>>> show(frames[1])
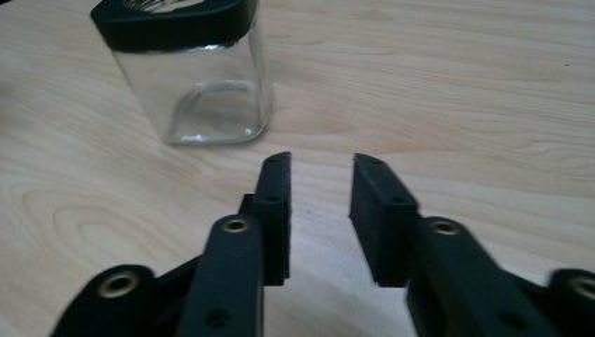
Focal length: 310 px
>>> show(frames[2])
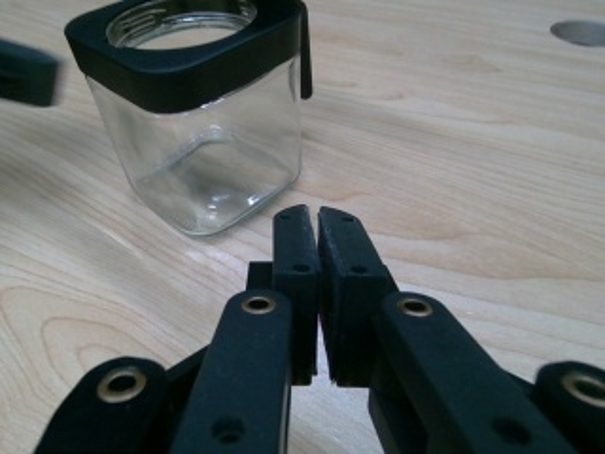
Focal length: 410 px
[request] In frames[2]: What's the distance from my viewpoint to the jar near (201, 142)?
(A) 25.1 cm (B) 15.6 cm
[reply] (B) 15.6 cm
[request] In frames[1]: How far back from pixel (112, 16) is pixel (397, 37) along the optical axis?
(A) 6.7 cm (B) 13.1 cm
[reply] (B) 13.1 cm
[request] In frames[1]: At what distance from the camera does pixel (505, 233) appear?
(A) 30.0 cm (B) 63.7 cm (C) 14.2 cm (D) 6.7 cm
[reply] (C) 14.2 cm
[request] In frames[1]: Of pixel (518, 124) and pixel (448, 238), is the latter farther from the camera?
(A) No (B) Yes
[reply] (A) No
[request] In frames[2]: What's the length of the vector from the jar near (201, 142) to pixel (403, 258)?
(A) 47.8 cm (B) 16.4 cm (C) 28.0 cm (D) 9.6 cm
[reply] (D) 9.6 cm
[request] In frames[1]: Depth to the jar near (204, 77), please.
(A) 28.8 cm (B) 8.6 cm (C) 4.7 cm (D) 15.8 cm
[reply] (D) 15.8 cm
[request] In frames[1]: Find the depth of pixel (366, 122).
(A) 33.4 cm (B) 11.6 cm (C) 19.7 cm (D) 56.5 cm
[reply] (C) 19.7 cm
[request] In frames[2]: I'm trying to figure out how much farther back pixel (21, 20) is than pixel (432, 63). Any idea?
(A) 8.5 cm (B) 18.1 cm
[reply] (A) 8.5 cm
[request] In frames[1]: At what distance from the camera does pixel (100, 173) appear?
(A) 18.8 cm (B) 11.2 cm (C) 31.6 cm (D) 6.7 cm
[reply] (A) 18.8 cm
